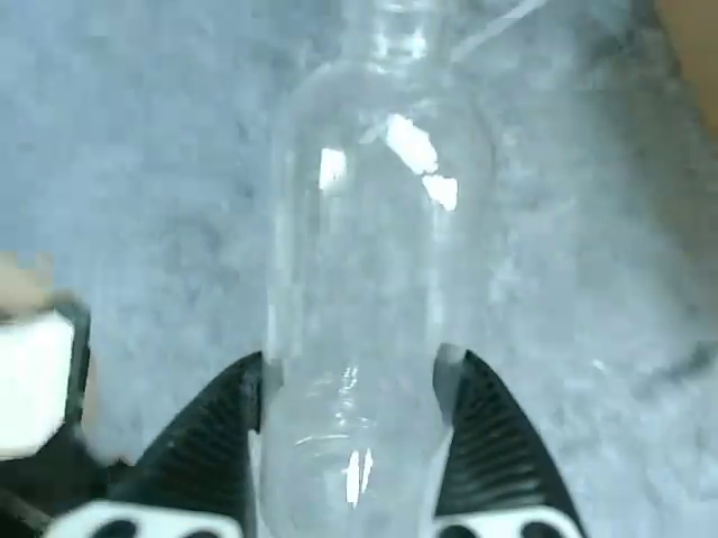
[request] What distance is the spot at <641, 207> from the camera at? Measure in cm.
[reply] 16.9 centimeters
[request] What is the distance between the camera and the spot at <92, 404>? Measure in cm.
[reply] 20.8 centimeters
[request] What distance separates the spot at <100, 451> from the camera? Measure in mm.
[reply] 217 millimeters
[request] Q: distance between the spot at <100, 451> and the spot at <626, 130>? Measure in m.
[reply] 0.237 meters
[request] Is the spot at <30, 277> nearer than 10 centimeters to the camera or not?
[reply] nope
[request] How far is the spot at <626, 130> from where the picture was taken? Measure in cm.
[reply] 15.9 centimeters
